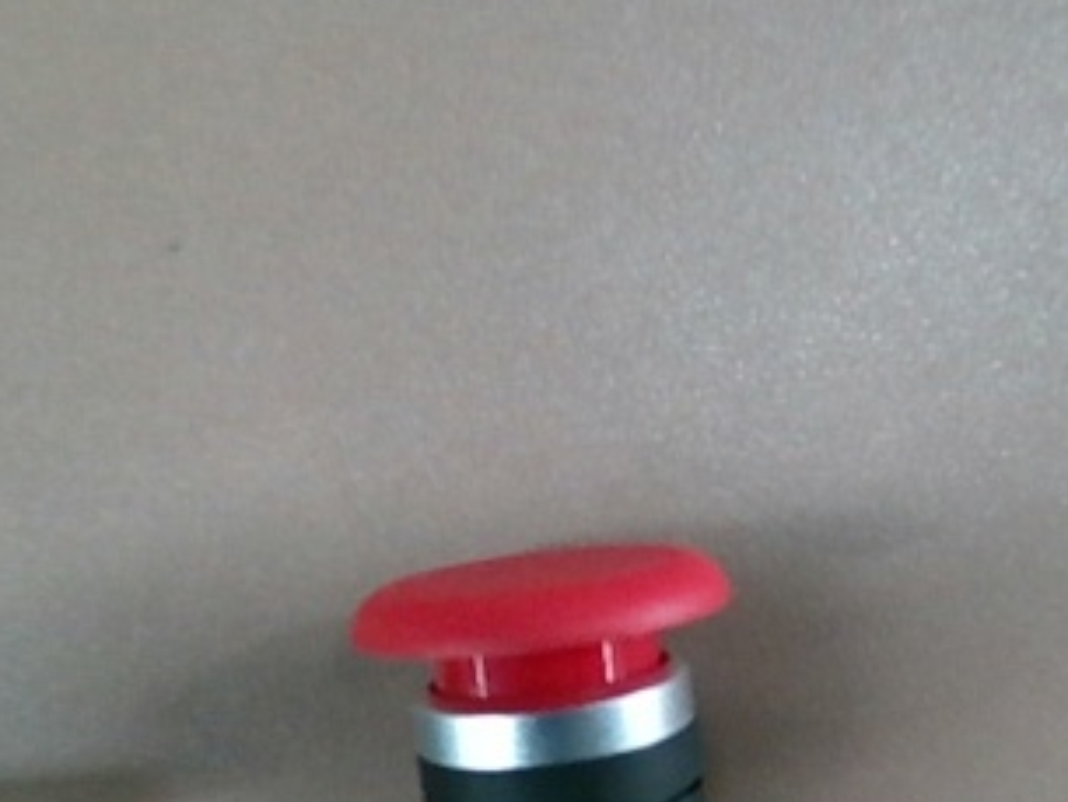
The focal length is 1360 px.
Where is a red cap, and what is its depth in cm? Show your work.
Position in the image: (558, 625)
Edges: (387, 656), (725, 600)
Size in pixels = √((725 - 387)² + (656 - 600)²) = 343 px
Actual size ≈ 3.6 cm
Distance = focal length · actual size / size in pixels = 1360 · 3.6 / 343 = 14.3 cm
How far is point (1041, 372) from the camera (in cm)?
15.9
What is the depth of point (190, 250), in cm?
15.9
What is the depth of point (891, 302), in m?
0.159
